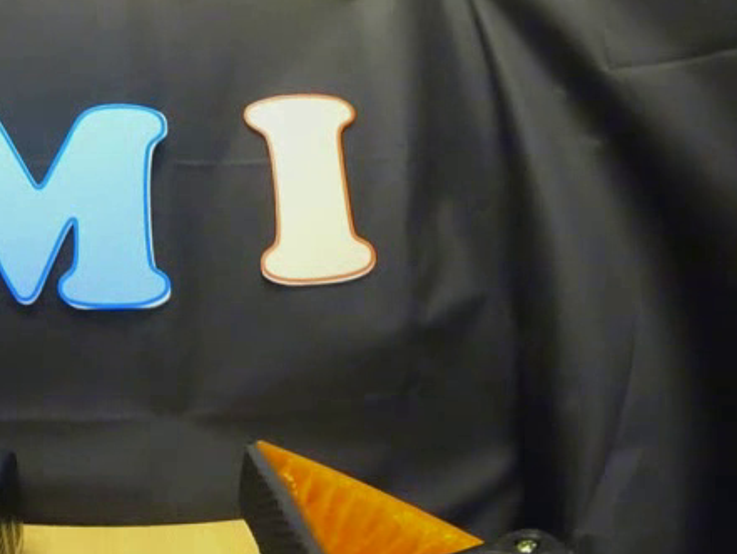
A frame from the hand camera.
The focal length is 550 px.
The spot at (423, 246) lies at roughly 80.9 cm from the camera.
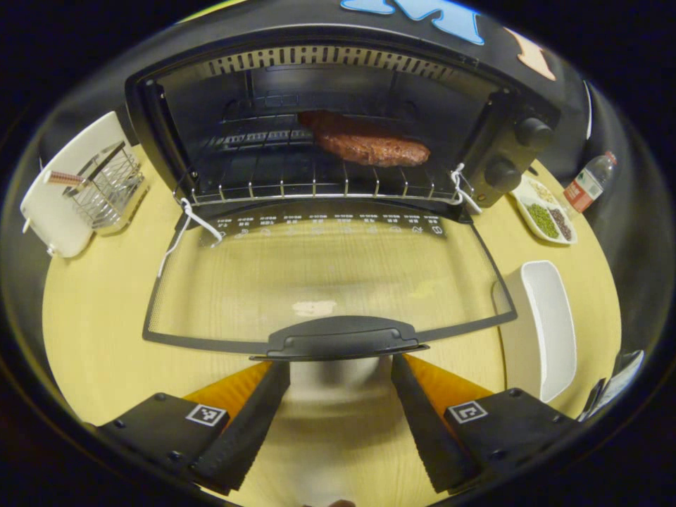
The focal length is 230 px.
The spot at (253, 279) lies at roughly 17.4 cm from the camera.
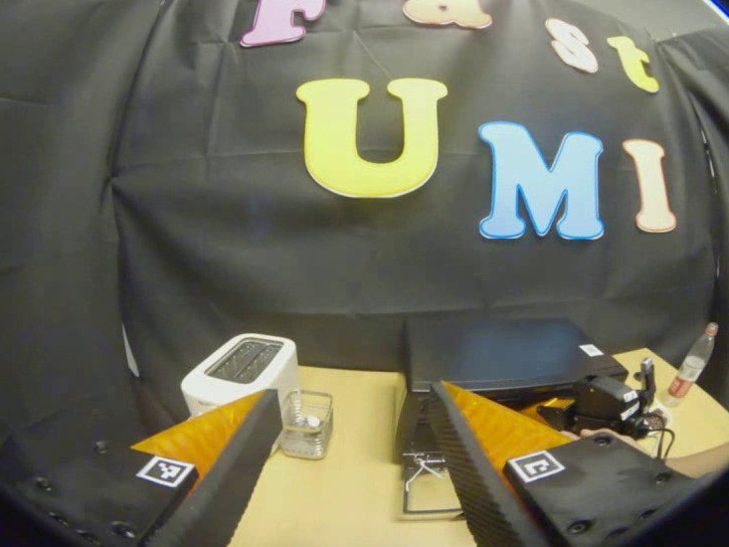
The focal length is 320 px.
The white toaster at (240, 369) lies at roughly 44.7 cm from the camera.
